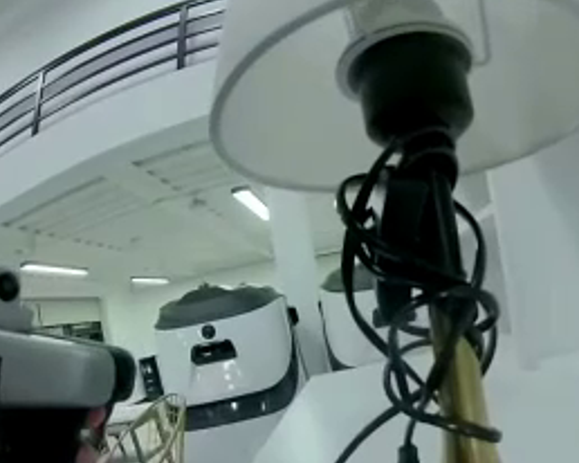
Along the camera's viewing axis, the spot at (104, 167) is 2.94 m out.
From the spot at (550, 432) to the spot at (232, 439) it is 1.22 m.
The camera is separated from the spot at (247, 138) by 0.15 m.
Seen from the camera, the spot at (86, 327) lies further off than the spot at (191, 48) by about 2.09 m.
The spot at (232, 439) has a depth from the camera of 1.15 m.
